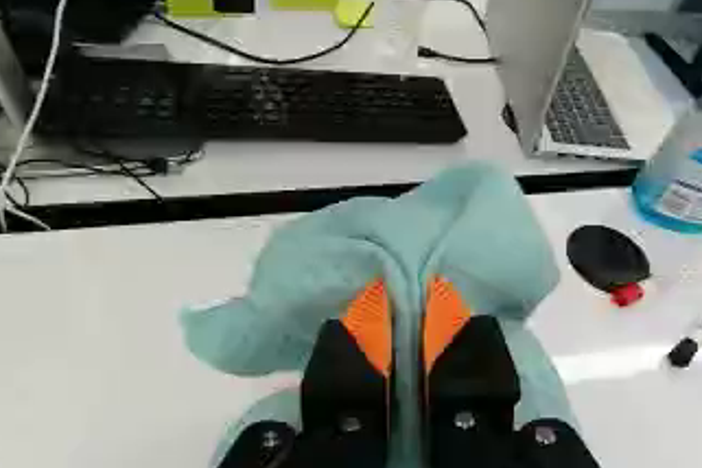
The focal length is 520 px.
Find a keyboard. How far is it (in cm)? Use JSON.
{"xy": [254, 99], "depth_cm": 57.4}
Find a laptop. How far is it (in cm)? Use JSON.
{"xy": [585, 97], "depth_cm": 69.0}
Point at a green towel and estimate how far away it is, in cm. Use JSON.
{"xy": [438, 228], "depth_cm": 18.6}
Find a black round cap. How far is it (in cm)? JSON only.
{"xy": [606, 256], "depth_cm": 54.0}
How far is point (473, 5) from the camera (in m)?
0.837
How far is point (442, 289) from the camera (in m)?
0.152
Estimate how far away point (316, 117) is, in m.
0.575
